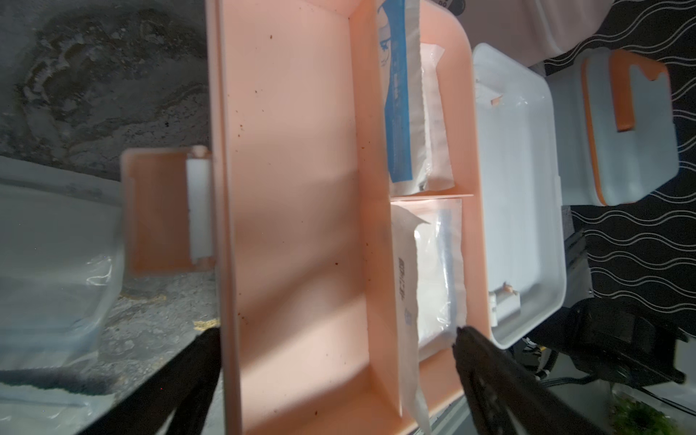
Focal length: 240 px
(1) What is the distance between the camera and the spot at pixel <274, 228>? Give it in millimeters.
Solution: ~125 mm.
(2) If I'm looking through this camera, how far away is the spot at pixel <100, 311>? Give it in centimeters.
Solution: ~16.1 cm.
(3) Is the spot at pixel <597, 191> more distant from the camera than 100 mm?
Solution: Yes.
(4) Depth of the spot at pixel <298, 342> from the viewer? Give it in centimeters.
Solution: ~13.0 cm.
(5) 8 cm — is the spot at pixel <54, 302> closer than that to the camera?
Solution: No.
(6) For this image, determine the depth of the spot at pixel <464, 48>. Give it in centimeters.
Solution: ~15.5 cm.
